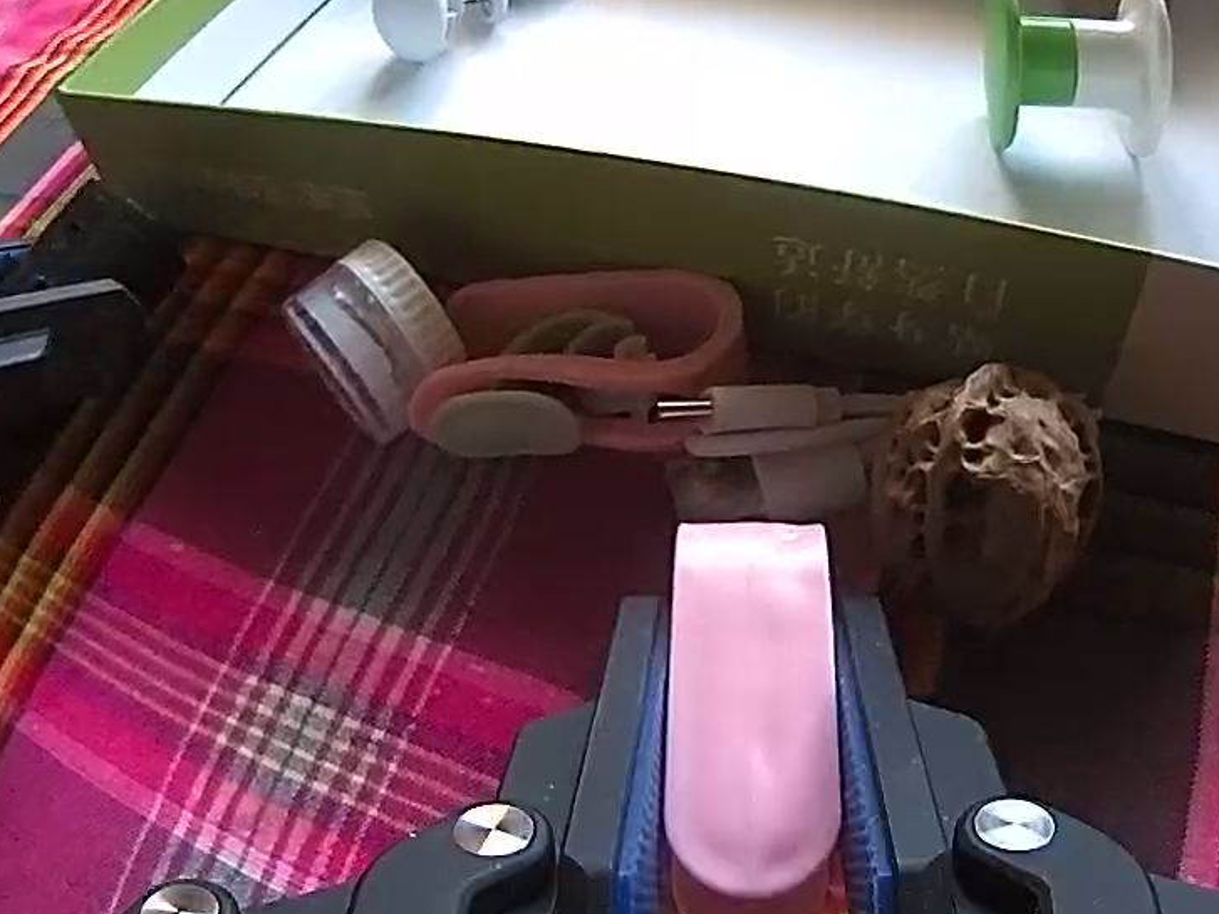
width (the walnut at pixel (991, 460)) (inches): 1.0
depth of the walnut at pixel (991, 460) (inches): 4.5
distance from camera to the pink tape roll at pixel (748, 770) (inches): 3.8
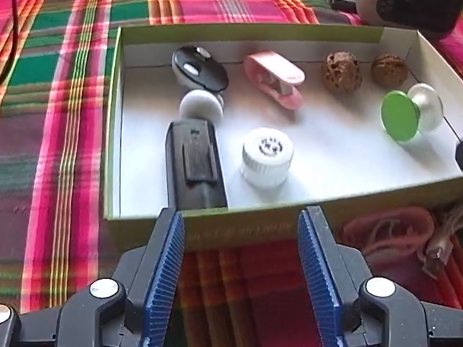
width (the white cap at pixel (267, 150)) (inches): 1.0
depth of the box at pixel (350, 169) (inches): 8.2
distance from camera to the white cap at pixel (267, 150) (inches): 7.4
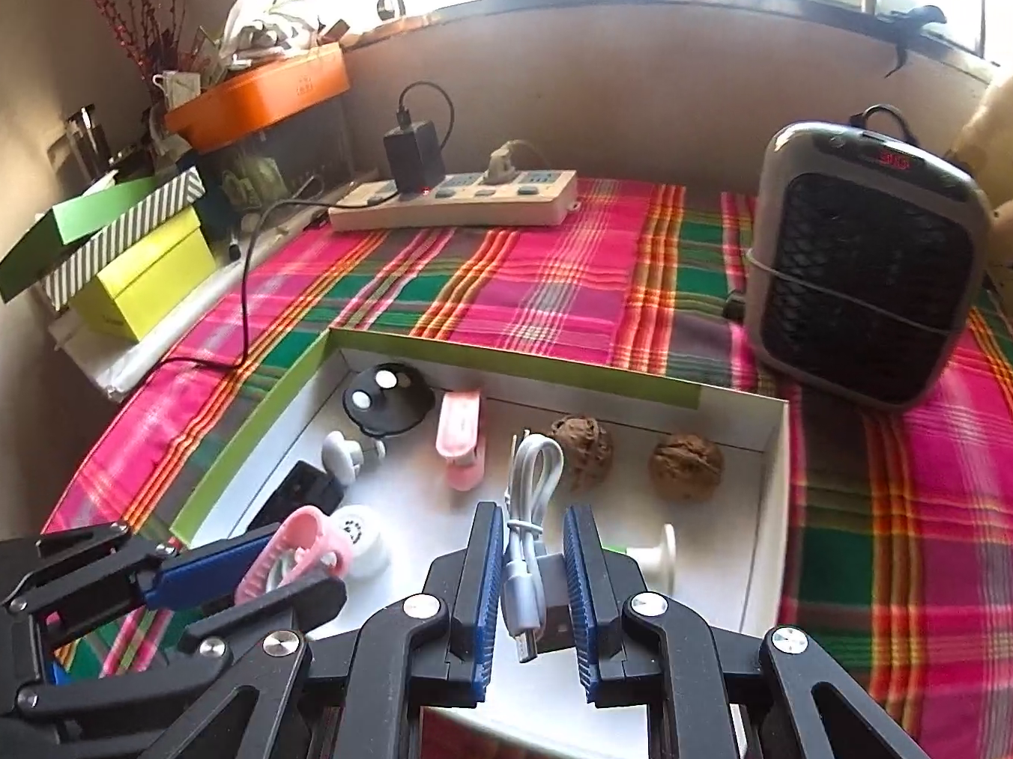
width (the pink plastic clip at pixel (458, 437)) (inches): 0.8
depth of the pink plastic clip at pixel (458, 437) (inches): 7.4
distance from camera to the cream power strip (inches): 13.9
